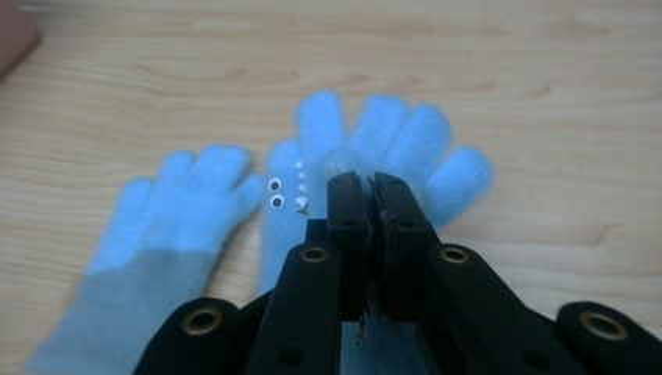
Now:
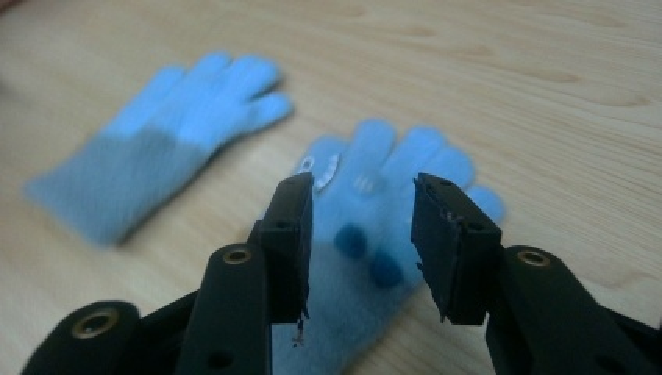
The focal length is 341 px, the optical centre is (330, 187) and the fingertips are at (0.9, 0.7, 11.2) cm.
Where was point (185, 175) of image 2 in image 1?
[201, 284]
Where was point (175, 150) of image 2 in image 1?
[182, 262]
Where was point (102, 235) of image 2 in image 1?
out of view
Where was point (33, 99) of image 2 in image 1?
out of view
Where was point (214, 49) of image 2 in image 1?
[172, 149]
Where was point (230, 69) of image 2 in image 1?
[198, 165]
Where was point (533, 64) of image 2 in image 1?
[457, 82]
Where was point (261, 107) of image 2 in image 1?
[246, 191]
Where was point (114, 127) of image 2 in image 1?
[103, 262]
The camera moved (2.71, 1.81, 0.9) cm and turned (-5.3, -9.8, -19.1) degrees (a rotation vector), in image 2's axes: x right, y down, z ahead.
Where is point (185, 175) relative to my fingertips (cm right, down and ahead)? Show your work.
Match in image 1: (201, 284)
Lens distortion: small
Without the rotation = (201, 284) rotated by (5.3, 9.8, 19.1) degrees = (247, 212)
Disparity in x = 247 − 185 = 62 px
Pixels from centre = 247 − 330 = -83 px
Depth = (focal length × move right − pixels from centre × move ahead) ÷ disparity = (341 × 2.71 − (-83) × 0.9) ÷ 62 = (924.11 − (-74.7)) ÷ 62 = 998.81 ÷ 62 = 16.1 cm
Right of the camera = (x − centre x) × depth ÷ focal length = (185 − 330) × 16.1 ÷ 341 = -6.8 cm
Down from the camera = (y − centre y) × depth ÷ focal length = (175 − 187) × 16.1 ÷ 341 = -0.6 cm
From the fingertips = (right, down, depth) − fingertips = (-6.8, -0.6, 16.1) − (0.9, 0.7, 11.2) = (-7.7, -1.3, 4.9) cm
Is that point where the fingertips would close? no
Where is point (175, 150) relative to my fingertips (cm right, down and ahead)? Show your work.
Match in image 1: (182, 262)
Lens distortion: small
Without the rotation = (182, 262) rotated by (5.3, 9.8, 19.1) degrees = (237, 187)
Disparity in x = 237 − 175 = 62 px
Pixels from centre = 237 − 330 = -93 px
Depth = (focal length × move right − pixels from centre × move ahead) ÷ disparity = (341 × 2.71 − (-93) × 0.9) ÷ 62 = (924.11 − (-83.7)) ÷ 62 = 1007.81 ÷ 62 = 16.3 cm
Right of the camera = (x − centre x) × depth ÷ focal length = (175 − 330) × 16.3 ÷ 341 = -7.4 cm
Down from the camera = (y − centre y) × depth ÷ focal length = (150 − 187) × 16.3 ÷ 341 = -1.8 cm
From the fingertips = (right, down, depth) − fingertips = (-7.4, -1.8, 16.3) − (0.9, 0.7, 11.2) = (-8.3, -2.5, 5.1) cm
Is that point where the fingertips would close? no
